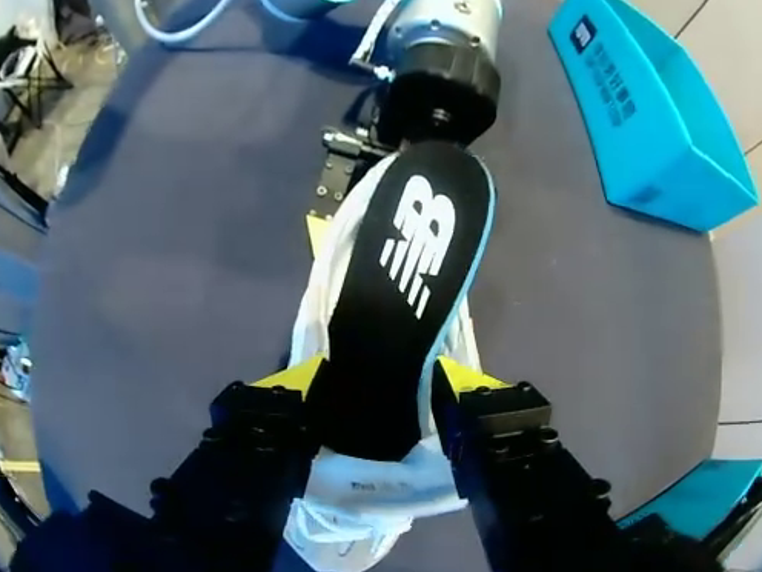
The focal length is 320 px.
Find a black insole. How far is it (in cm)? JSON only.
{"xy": [424, 229], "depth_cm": 15.0}
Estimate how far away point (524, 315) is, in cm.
26.3
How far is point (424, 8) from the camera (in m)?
0.209
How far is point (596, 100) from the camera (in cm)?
33.6
